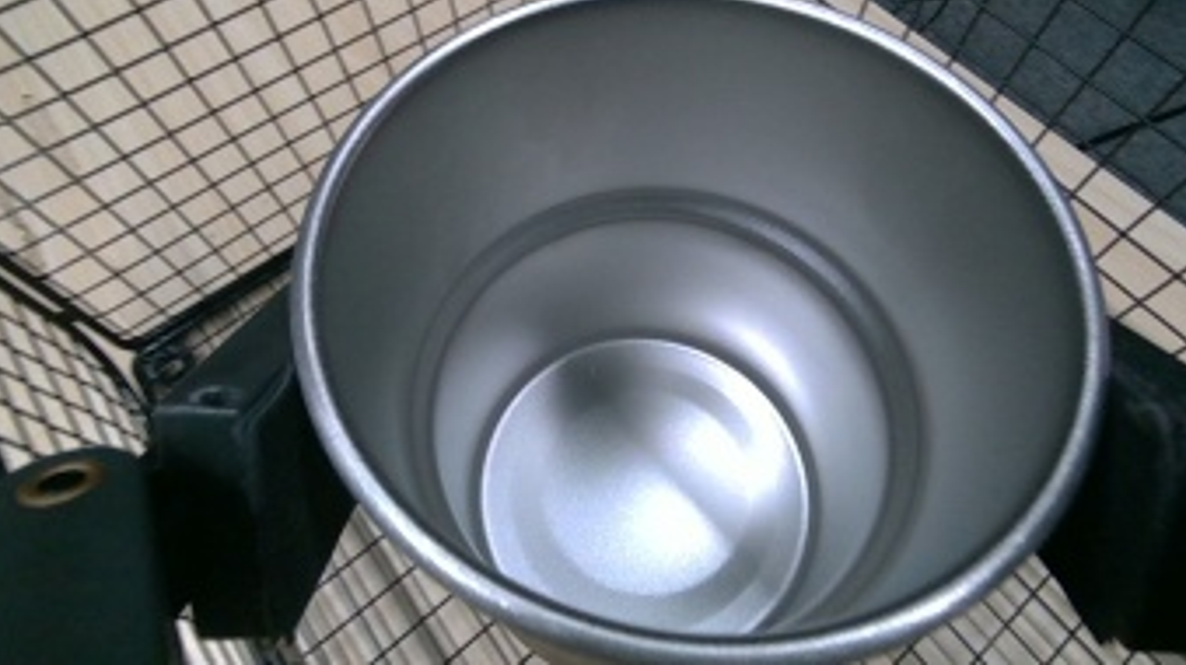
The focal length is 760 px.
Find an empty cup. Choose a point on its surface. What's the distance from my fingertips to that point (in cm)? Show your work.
Where the fingertips would meet: at (650, 289), depth: about 11.2 cm
Empty cup: at (690, 351), depth: about 12.3 cm
Forward = object depth - fingertip depth = 12.3 - 11.2 = 1.1 cm
Right of the fingertips: about 0.7 cm
Down from the fingertips: about 1.1 cm
Distance = sqrt(forward^2 + right^2 + down^2) = sqrt(1.1^2 + 0.7^2 + 1.1^2) = 1.7 cm
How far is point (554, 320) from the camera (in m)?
0.117
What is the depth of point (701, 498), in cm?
11.0
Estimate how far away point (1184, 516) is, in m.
0.060
